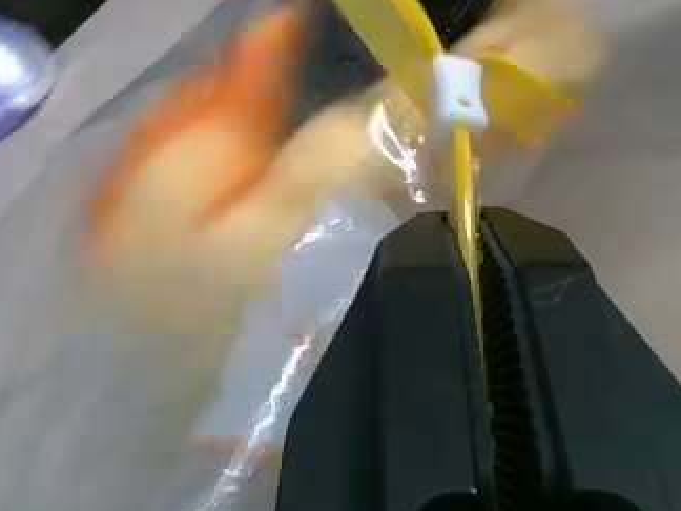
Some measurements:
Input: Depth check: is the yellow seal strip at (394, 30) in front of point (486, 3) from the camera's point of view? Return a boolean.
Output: True
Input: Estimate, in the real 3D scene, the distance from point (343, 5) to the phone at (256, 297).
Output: This image doesn't seem to have a phone in it.
